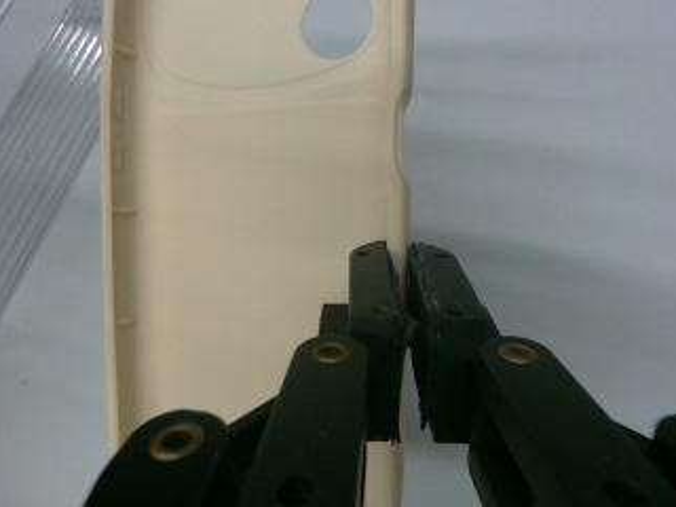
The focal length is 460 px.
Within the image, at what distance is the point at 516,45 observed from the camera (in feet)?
0.682

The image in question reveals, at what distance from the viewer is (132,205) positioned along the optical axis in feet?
0.357

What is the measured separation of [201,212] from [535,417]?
0.259 ft

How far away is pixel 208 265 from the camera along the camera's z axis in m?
0.103

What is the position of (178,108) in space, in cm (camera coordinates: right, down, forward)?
(-3.6, -3.3, 10.6)

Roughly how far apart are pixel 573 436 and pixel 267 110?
3.23 inches

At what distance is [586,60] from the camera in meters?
0.194

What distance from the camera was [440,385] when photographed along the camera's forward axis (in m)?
0.072

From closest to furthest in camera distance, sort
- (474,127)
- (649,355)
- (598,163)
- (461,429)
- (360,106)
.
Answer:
(461,429) → (360,106) → (649,355) → (598,163) → (474,127)

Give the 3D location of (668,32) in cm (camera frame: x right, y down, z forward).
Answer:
(13.9, -9.3, 18.5)

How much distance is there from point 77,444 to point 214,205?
180 millimetres

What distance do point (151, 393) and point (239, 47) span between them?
81 millimetres

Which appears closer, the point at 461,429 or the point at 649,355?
the point at 461,429

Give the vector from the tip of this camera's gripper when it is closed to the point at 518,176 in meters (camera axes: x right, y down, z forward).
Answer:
(0.061, -0.038, 0.076)

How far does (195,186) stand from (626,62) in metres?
0.187

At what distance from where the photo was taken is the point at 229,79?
102mm

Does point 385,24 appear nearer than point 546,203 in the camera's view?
Yes

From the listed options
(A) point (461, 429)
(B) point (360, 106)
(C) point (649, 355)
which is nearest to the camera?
(A) point (461, 429)

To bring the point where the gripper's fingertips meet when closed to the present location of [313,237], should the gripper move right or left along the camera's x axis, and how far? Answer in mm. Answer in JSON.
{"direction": "left", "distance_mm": 19}

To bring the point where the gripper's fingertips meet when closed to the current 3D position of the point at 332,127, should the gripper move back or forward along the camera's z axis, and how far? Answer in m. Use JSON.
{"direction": "back", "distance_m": 0.017}

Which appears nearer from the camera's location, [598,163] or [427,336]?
[427,336]

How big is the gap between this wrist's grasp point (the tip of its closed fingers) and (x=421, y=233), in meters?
0.087

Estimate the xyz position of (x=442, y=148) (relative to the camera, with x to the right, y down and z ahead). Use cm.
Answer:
(4.7, -4.7, 20.4)

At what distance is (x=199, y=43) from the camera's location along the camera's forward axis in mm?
103

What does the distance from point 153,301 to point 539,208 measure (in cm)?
14.6

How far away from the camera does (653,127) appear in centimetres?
17.5

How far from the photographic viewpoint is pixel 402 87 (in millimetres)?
86
